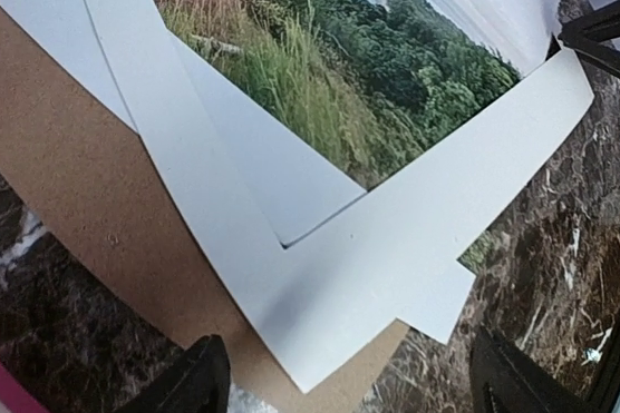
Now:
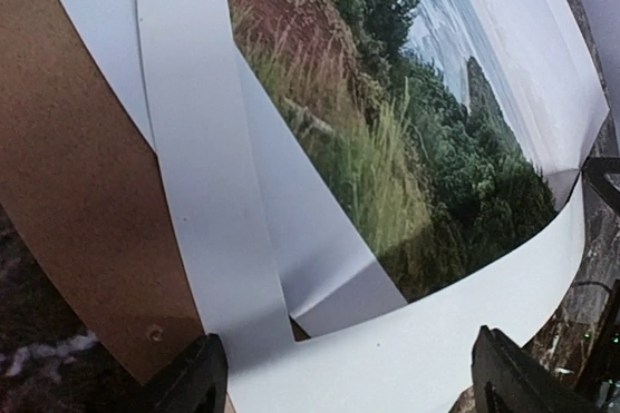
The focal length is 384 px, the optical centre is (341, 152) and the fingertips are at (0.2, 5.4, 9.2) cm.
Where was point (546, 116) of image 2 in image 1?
[488, 2]
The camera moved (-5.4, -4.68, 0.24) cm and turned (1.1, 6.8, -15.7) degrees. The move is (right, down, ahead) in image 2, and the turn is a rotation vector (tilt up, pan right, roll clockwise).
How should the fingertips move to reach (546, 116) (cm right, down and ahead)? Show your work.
Same point in image 1: (488, 2)
Lens distortion: too large to triangulate
Depth by eye ≈ 22.6 cm
Right of the camera ≈ 13.5 cm
Down from the camera ≈ -2.4 cm
Offset = (right, down, depth) - fingertips = (13.5, -2.4, 22.6) - (0.2, 5.4, 9.2) = (13.3, -7.8, 13.4) cm
Between the fingers? no
